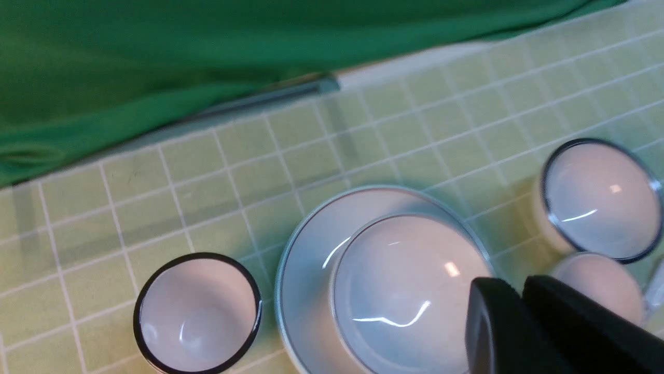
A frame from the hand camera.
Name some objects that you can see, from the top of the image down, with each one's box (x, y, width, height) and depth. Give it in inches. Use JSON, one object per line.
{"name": "green cloth", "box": [0, 0, 625, 186], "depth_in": 13.2}
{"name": "white bowl", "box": [533, 138, 129, 125], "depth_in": 16.3}
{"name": "white bowl", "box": [328, 214, 163, 160], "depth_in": 14.4}
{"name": "white bowl", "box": [133, 253, 129, 121], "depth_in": 12.2}
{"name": "white bowl", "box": [551, 253, 95, 73], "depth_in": 14.8}

